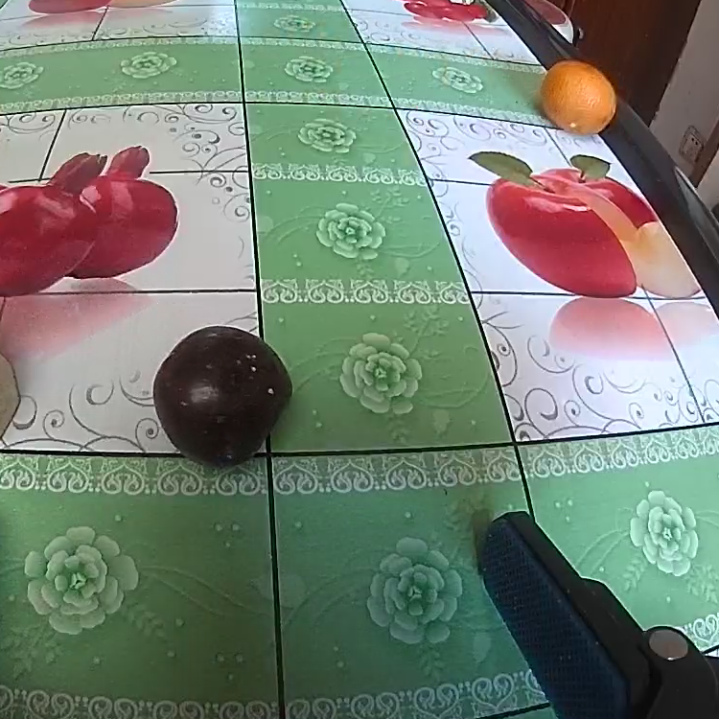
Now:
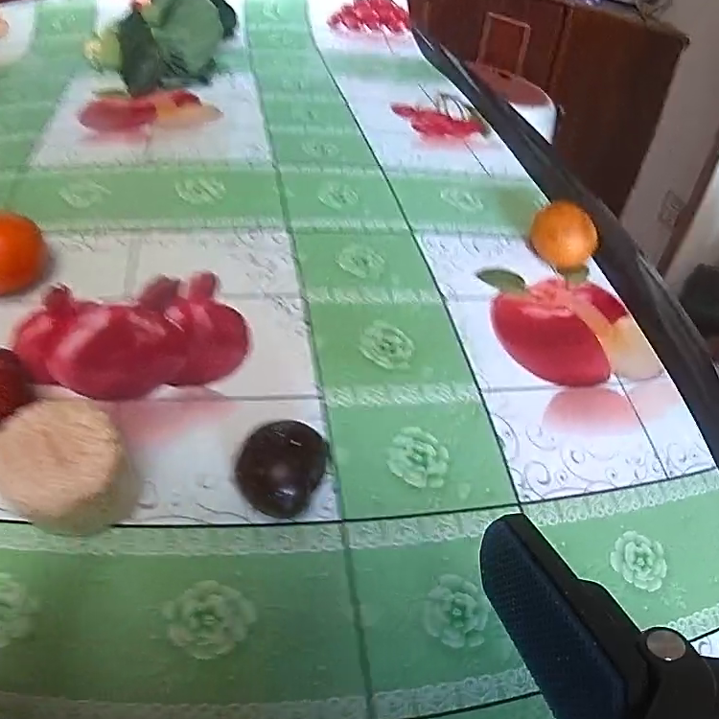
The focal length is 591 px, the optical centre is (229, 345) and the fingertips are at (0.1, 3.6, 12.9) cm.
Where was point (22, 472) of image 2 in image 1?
out of view
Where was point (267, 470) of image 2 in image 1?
[180, 386]
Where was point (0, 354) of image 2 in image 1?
out of view
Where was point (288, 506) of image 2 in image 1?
[200, 433]
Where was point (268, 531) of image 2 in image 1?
[168, 464]
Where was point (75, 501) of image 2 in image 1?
out of view
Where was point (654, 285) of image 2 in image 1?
[687, 190]
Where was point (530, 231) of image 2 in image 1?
[539, 90]
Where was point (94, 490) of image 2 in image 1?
out of view
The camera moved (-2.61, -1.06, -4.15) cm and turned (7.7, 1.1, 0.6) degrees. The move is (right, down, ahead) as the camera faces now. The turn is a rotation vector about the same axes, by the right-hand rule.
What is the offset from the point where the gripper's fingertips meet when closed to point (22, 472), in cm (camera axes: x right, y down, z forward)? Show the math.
In image 1: out of view, so can't triangulate
Depth: about 14.2 cm
Right of the camera: about -5.3 cm
Down from the camera: about 3.2 cm
From the fingertips = (right, down, depth) - fingertips = (-5.3, 3.2, 14.2) - (0.1, 3.6, 12.9) = (-5.4, -0.4, 1.3) cm
Between the fingers? no
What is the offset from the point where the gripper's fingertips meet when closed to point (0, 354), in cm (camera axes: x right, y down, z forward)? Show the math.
In image 1: out of view, so can't triangulate
Depth: about 18.2 cm
Right of the camera: about -7.4 cm
Down from the camera: about 0.3 cm
From the fingertips = (right, down, depth) - fingertips = (-7.4, 0.3, 18.2) - (0.1, 3.6, 12.9) = (-7.5, -3.3, 5.3) cm
Between the fingers? no
